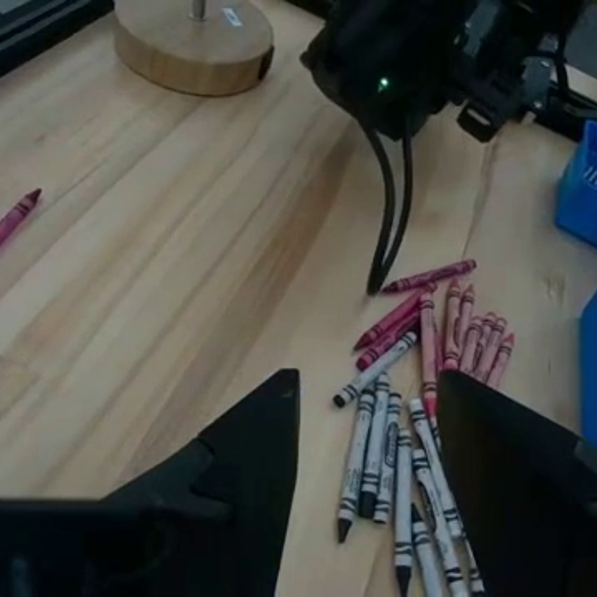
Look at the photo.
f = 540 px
left/right + up/down from the tool axis to the grey crayon @ column 383, row 504 Answer: Jog 2.3 centimeters right and 15.1 centimeters down.
Does the maroon crayon @ column 0, row 231 lie on the left-hand or right-hand side of the gripper? Answer: The maroon crayon @ column 0, row 231? left.
What is the forward (approach-axis) distance from the jaw tips to the maroon crayon @ column 0, row 231? Answer: 22.9 centimeters from the fingertips.
Forward distance along the gripper's pointing direction, fingertips to the grey crayon @ column 383, row 504? Answer: About 14.5 centimeters along the axis.
Is the grey-white crayon @ column 347, row 395 less than 31 centimeters away from the gripper tips or not? Answer: Yes
